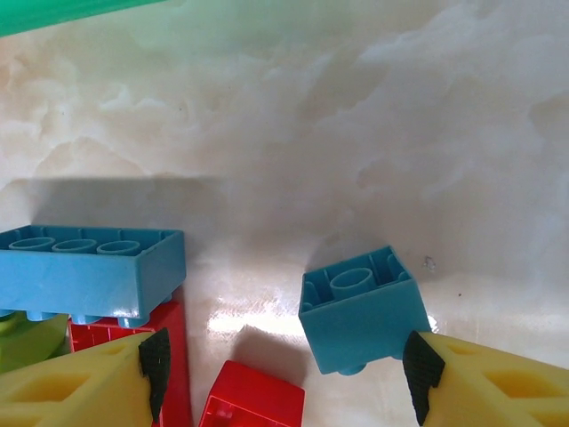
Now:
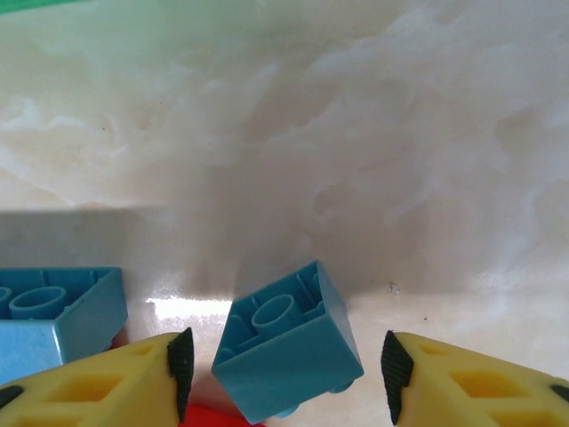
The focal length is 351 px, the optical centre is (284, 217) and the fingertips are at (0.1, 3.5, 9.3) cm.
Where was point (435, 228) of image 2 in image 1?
[469, 205]
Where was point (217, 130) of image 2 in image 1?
[275, 111]
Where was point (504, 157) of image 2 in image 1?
[539, 139]
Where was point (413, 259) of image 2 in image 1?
[448, 235]
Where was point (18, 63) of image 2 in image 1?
[118, 55]
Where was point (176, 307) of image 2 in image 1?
[230, 269]
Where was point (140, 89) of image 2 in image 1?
[212, 76]
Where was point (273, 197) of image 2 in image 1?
[321, 171]
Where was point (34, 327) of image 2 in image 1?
[118, 261]
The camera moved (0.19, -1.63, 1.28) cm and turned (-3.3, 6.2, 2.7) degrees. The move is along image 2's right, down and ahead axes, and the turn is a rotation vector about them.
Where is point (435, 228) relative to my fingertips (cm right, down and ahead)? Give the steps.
Match in image 1: (469, 205)
Lens distortion: small
With the camera's turn undone = (469, 205) rotated by (3.3, -6.2, -2.7) degrees = (422, 178)
Disparity in y = 178 - 228 = -50 px
Pixels from centre = 178 - 217 = -39 px
Depth = (focal length × move down - pixels from centre × move ahead) / disparity = (351 × (-1.63) - (-39) × 1.28) / (-50) = (-572.13 - (-49.92)) / (-50) = -522.21 / (-50) = 10.4 cm
Right of the camera = (x - centre x) × depth / focal length = (435 - 284) × 10.4 / 351 = 4.5 cm
Down from the camera = (y - centre y) × depth / focal length = (228 - 217) × 10.4 / 351 = 0.3 cm
From the fingertips = (right, down, depth) - fingertips = (4.5, 0.3, 10.4) - (0.1, 3.5, 9.3) = (4.4, -3.2, 1.1) cm
Between the fingers? no
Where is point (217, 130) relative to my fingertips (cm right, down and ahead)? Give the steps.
Match in image 1: (275, 111)
Lens distortion: small
With the camera's turn undone = (275, 111) rotated by (3.3, -6.2, -2.7) degrees = (231, 89)
Disparity in y = 89 - 130 = -41 px
Pixels from centre = 89 - 217 = -128 px
Depth = (focal length × move down - pixels from centre × move ahead) / disparity = (351 × (-1.63) - (-128) × 1.28) / (-41) = (-572.13 - (-163.84)) / (-41) = -408.29 / (-41) = 10.0 cm
Right of the camera = (x - centre x) × depth / focal length = (217 - 284) × 10.0 / 351 = -1.9 cm
Down from the camera = (y - centre y) × depth / focal length = (130 - 217) × 10.0 / 351 = -2.5 cm
From the fingertips = (right, down, depth) - fingertips = (-1.9, -2.5, 10.0) - (0.1, 3.5, 9.3) = (-2.0, -6.0, 0.7) cm
Between the fingers? no
